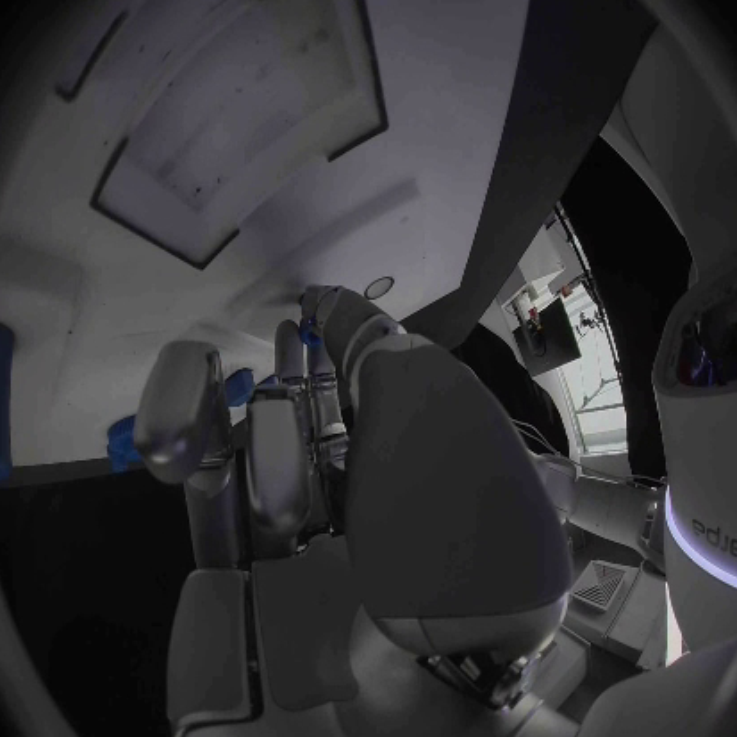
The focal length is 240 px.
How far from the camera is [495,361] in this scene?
1.326 m

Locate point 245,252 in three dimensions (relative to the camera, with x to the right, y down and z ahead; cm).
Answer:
(-5.0, -3.8, 8.7)

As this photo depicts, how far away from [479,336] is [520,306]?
0.481m

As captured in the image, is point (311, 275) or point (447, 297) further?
point (447, 297)

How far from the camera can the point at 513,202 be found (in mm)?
142

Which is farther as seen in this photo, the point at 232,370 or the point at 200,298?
the point at 232,370

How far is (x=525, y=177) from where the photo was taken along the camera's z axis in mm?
119

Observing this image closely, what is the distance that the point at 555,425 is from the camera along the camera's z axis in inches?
50.18

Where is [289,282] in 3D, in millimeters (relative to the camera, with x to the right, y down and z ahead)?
(-40, -35, 117)

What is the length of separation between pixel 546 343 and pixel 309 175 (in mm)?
1842

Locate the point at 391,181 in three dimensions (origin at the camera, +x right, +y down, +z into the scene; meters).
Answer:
(0.009, -0.061, 0.088)

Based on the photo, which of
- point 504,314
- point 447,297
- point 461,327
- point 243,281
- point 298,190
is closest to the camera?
point 298,190

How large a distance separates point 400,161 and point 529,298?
1737 millimetres

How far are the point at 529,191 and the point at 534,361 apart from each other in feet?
5.847

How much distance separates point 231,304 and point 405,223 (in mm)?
94

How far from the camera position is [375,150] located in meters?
0.072

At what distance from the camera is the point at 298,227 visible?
89 mm

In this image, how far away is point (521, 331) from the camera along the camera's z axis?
1.579 metres

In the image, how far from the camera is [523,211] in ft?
0.525

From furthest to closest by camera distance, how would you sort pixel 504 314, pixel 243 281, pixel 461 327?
pixel 504 314, pixel 461 327, pixel 243 281

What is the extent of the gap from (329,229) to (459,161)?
64 mm

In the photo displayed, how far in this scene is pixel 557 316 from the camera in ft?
4.260

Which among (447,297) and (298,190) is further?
(447,297)
